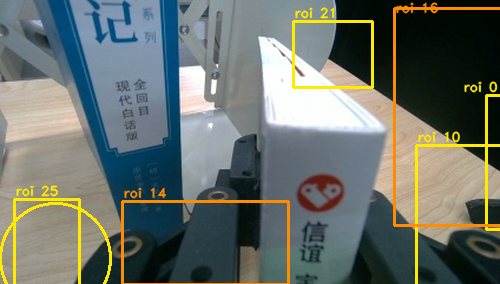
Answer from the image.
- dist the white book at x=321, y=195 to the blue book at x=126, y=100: 6.1cm
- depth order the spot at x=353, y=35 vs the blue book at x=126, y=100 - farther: The spot at x=353, y=35
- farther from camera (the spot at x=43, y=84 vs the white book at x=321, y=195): The spot at x=43, y=84
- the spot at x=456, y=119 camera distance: 88.6cm
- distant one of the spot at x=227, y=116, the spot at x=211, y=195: The spot at x=227, y=116
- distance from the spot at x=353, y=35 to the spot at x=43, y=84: 133.0cm
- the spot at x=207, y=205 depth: 7.0cm
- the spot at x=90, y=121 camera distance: 7.5cm
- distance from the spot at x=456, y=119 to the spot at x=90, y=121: 111.9cm
